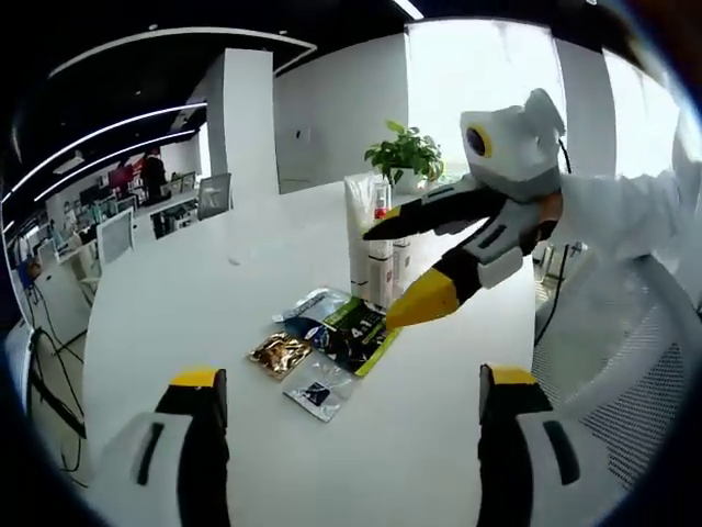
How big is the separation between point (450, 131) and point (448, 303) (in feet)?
8.526

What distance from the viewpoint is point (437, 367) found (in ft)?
0.782

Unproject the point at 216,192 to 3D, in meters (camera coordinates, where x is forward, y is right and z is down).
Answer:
(1.862, -1.335, -0.683)

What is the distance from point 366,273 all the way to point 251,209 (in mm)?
823

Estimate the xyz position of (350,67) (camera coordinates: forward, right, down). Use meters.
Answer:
(2.268, -0.070, -2.618)

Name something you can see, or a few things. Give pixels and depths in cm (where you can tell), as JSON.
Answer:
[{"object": "red cap", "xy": [381, 213]}, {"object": "small clear sachet", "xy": [319, 389]}, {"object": "pale blue-and-white sachet", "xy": [310, 306], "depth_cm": 34.2}, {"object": "crinkled gold sachet", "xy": [279, 354], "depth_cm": 26.4}, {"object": "white tube", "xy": [357, 234]}, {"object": "white counter", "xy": [197, 286], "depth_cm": 40.6}]

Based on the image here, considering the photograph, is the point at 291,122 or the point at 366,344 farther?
the point at 291,122

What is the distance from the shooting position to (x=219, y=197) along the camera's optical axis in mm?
1866

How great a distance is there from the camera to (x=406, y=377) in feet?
0.757

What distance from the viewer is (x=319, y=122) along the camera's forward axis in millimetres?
2861

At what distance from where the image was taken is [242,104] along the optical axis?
2.128m

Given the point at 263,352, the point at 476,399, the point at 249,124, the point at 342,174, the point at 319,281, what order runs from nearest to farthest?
the point at 476,399, the point at 263,352, the point at 319,281, the point at 249,124, the point at 342,174

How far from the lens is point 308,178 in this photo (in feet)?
10.991

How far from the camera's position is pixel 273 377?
0.233 meters

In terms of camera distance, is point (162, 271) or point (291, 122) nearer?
point (162, 271)

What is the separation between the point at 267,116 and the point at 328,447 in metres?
3.318

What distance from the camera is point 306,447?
160 millimetres

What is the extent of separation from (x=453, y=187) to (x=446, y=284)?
0.368 feet
